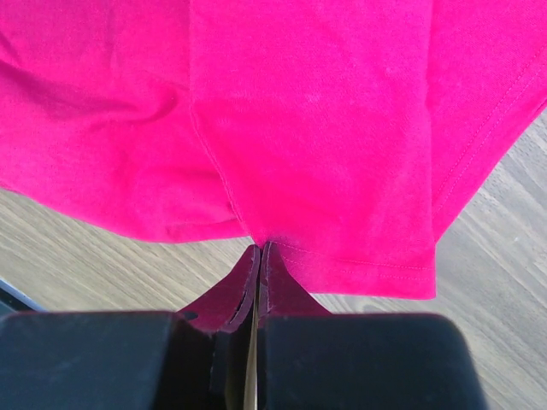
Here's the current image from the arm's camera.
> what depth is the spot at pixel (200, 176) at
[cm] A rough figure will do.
around 22 cm
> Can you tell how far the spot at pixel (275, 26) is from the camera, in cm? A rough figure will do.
around 17 cm
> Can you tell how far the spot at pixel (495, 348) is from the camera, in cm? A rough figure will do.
around 26 cm
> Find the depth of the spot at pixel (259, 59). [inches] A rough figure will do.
around 7 in
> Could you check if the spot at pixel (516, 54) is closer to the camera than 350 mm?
yep
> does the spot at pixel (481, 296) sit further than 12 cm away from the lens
yep
